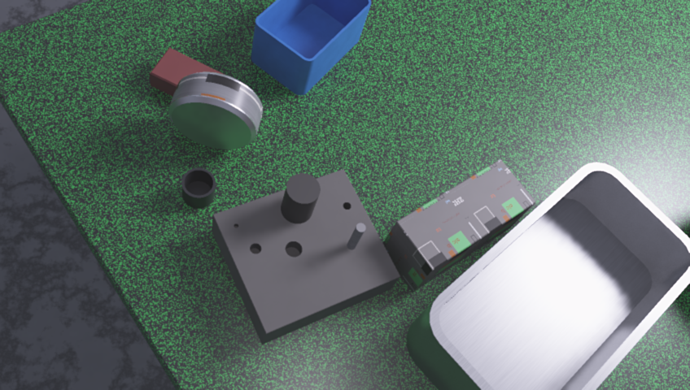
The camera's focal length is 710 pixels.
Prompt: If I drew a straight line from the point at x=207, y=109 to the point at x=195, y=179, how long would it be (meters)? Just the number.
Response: 0.076

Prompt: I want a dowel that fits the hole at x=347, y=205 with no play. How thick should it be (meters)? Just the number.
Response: 0.008

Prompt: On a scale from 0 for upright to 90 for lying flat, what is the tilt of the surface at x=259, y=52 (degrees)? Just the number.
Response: 0

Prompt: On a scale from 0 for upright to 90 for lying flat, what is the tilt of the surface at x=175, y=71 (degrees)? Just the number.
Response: 90

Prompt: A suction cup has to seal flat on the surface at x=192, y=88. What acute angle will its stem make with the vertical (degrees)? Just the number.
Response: 32

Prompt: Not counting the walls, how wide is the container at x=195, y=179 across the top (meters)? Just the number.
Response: 0.027

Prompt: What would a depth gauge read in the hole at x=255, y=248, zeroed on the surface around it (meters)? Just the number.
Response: 0.012

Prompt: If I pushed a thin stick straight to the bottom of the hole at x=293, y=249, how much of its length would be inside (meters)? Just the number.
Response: 0.015

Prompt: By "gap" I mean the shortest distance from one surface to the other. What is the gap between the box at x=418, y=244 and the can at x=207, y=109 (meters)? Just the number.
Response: 0.157

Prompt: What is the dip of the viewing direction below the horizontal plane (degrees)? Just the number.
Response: 61

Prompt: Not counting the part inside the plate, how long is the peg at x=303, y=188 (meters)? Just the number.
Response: 0.043

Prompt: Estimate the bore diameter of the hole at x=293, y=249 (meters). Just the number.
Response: 0.016

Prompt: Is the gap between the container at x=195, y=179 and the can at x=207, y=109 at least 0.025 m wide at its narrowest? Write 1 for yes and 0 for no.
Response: 1

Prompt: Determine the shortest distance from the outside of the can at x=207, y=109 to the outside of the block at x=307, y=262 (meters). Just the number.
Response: 0.060

